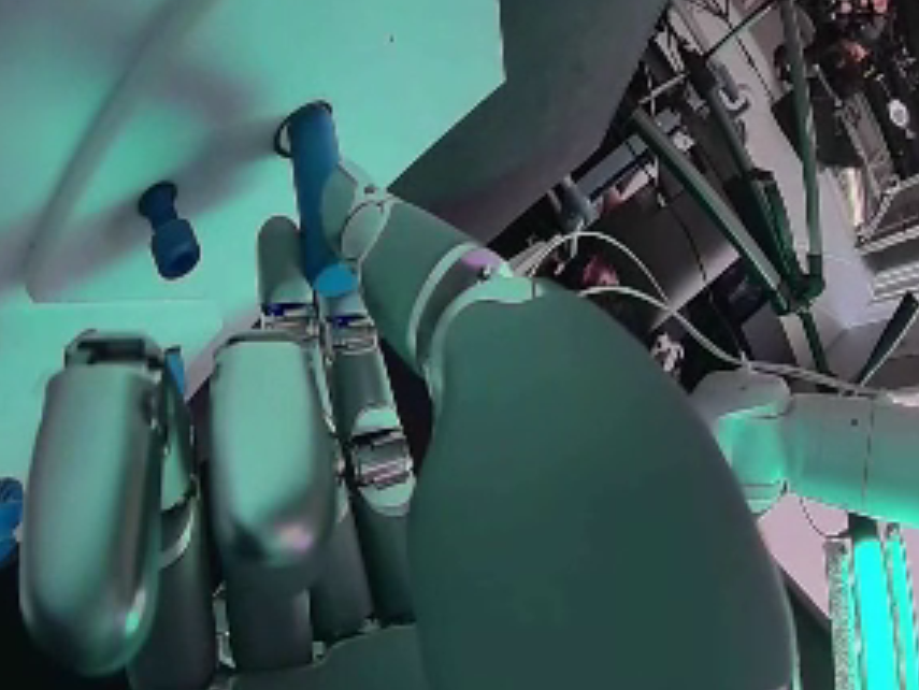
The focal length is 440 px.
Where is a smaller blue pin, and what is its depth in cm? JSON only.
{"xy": [172, 240], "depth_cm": 10.3}
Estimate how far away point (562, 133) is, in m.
0.40
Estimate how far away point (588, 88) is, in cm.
33.5
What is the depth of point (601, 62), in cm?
30.0
